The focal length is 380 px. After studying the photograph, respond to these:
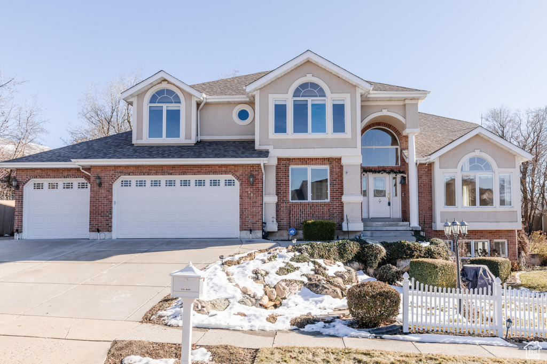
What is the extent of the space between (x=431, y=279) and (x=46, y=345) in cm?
881

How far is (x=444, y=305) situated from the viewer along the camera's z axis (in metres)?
7.31

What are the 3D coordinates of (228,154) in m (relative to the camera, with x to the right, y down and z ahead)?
(-1.72, -1.06, 14.63)

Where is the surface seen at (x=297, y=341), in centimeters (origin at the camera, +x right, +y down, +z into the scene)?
(40, 264, 627)

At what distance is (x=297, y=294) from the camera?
859 cm

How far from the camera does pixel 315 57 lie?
14961 millimetres

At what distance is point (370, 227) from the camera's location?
15.6 metres

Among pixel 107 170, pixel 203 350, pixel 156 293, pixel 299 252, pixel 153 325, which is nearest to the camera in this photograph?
pixel 203 350

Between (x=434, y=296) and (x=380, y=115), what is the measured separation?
10124 millimetres

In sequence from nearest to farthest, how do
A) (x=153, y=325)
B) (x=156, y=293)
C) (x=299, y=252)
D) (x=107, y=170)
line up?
(x=153, y=325), (x=156, y=293), (x=299, y=252), (x=107, y=170)

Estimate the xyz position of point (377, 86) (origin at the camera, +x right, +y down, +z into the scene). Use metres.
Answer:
(4.44, -4.08, 16.23)

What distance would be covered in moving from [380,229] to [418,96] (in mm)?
5635

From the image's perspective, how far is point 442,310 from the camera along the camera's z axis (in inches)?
325

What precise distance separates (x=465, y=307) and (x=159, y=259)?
7948 mm

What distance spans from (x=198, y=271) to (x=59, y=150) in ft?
46.5

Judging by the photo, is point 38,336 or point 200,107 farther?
point 200,107

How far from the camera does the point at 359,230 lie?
14852 mm

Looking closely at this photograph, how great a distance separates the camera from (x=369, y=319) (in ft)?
23.1

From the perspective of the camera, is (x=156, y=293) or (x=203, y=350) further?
(x=156, y=293)

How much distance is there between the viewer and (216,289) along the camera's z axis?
822 cm

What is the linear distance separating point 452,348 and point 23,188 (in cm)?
1591

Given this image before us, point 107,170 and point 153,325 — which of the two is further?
point 107,170

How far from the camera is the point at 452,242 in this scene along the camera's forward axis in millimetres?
15688
